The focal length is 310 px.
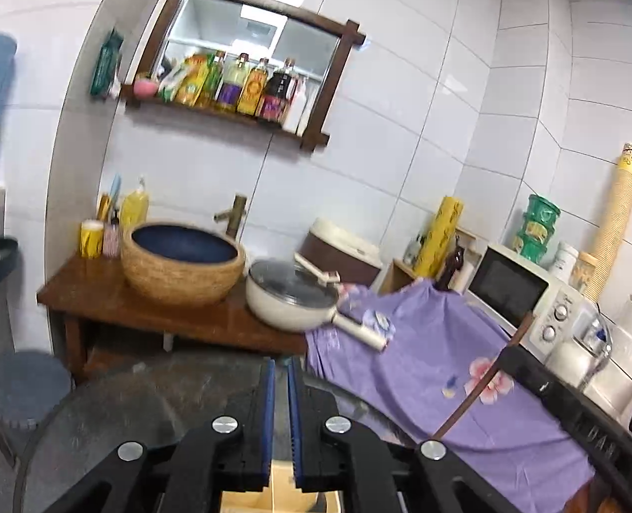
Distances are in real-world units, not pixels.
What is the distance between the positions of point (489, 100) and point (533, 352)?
118.6 centimetres

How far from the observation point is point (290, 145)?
3.642ft

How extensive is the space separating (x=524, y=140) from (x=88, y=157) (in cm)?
165.1

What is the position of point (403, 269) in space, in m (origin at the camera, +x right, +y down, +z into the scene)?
(0.396, 0.055, 1.342)

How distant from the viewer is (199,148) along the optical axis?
3.313 feet

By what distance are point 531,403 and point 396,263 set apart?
0.89m

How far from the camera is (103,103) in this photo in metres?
0.72

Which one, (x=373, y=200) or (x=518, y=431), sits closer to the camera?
(x=518, y=431)

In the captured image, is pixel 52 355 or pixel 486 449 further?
pixel 52 355

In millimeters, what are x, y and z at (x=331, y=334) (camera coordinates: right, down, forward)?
(48, 234, 906)

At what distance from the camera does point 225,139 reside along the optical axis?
102.7 centimetres

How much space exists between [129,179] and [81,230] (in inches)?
10.54

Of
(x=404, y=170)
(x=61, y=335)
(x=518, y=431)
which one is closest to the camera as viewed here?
(x=518, y=431)

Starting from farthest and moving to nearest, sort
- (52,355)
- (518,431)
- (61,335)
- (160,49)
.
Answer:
(160,49) > (61,335) > (52,355) > (518,431)

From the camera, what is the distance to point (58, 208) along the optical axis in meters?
0.63

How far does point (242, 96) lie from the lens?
3.008 feet

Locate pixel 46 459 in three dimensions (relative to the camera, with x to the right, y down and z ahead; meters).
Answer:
(-0.397, 0.296, 0.242)

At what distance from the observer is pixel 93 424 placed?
13.88 inches

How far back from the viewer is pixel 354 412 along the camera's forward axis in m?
0.65

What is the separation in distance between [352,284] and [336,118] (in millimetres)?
646

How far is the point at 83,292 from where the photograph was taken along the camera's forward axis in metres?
0.66

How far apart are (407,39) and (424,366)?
1.32m

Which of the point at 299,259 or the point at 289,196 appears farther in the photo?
the point at 289,196
